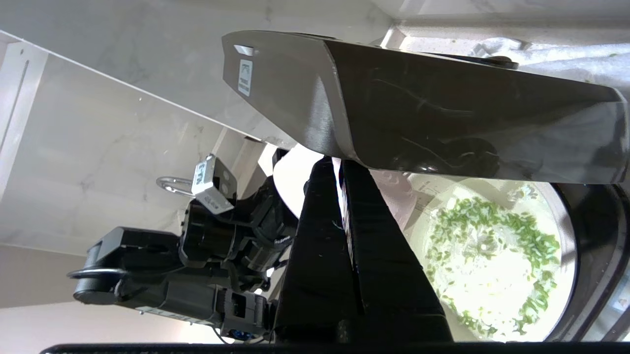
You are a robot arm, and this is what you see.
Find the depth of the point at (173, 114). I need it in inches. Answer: Approximately 48 in
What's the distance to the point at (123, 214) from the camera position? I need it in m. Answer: Approximately 1.32 m
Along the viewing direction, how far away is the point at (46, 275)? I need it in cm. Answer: Approximately 126 cm
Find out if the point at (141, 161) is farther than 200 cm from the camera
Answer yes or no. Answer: No
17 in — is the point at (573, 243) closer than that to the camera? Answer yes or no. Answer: Yes
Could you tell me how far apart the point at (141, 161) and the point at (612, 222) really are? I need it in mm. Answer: Approximately 1378 mm
